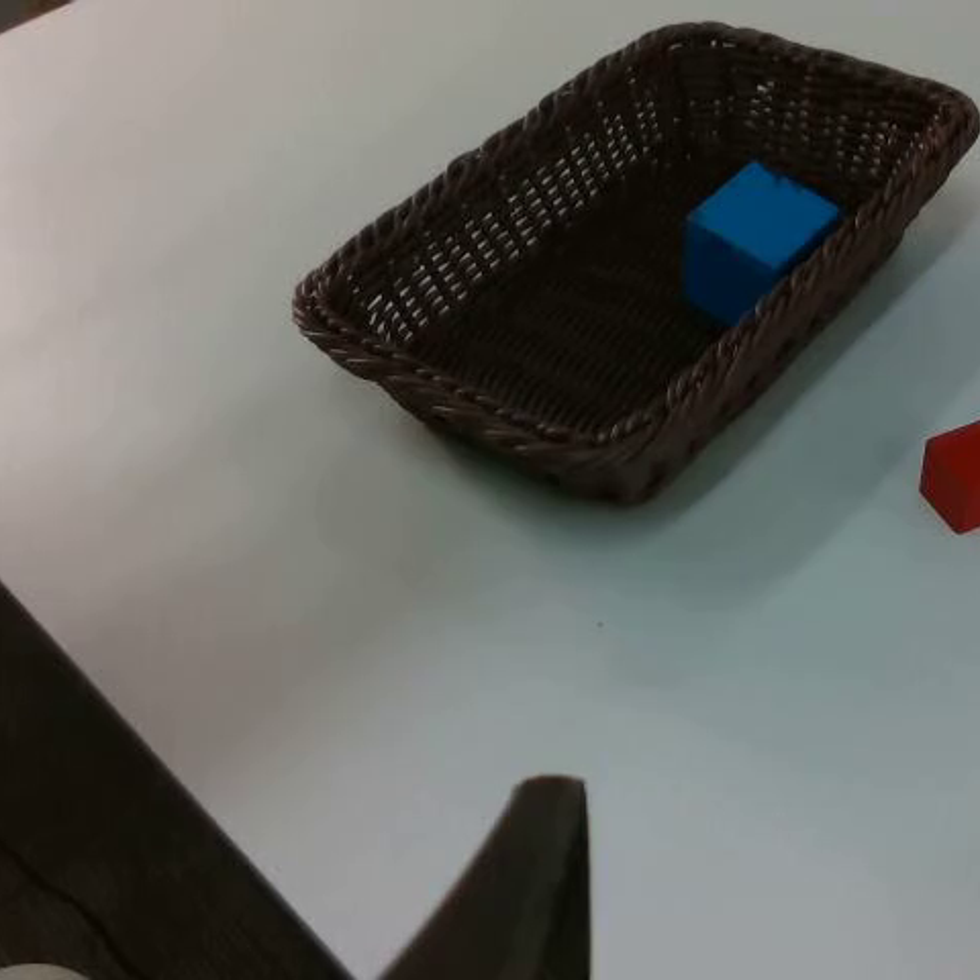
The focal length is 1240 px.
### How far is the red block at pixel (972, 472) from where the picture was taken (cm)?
48.6

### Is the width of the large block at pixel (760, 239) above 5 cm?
Yes

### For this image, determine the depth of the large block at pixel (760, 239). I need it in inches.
21.0

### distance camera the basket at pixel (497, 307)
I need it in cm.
59.8

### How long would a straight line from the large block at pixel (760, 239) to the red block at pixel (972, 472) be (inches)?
5.4

